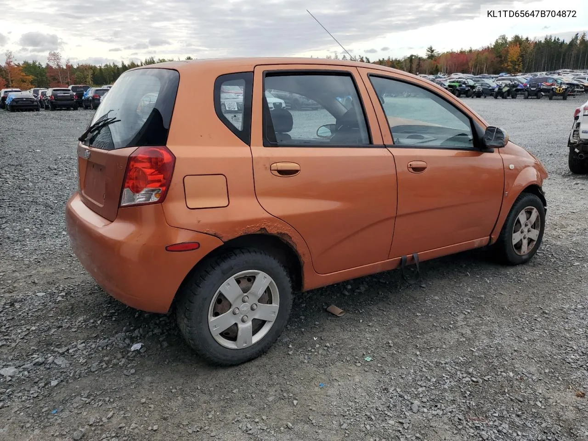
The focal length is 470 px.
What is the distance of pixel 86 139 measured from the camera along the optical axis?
3.19 m

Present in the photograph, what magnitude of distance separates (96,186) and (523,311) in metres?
3.21

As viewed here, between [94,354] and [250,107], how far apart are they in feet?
6.09

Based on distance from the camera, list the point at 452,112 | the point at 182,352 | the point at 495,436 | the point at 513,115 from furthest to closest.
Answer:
1. the point at 513,115
2. the point at 452,112
3. the point at 182,352
4. the point at 495,436

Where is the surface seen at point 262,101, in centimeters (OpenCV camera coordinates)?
(-19, -72, 285)

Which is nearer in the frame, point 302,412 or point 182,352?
point 302,412

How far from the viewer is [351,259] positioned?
3283mm

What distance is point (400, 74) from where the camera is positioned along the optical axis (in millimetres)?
3605

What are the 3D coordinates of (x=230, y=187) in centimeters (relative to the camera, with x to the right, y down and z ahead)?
(-36, -18, 264)

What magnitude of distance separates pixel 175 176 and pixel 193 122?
0.34m

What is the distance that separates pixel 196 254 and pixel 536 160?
11.5 feet

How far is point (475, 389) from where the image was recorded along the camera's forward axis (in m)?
2.70

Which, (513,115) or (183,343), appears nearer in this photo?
(183,343)

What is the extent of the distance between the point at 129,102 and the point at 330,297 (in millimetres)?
2142

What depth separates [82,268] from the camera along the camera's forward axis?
4.33 meters

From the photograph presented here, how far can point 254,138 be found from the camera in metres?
2.78

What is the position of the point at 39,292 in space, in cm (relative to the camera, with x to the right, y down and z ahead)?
(-208, 59, 384)

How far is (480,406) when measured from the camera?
256 centimetres

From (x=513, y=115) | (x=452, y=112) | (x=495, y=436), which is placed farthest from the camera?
(x=513, y=115)

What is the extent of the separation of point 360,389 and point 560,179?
754 cm

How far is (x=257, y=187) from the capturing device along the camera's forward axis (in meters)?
2.72

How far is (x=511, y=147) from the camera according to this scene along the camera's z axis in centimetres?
421

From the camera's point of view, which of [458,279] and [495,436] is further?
[458,279]
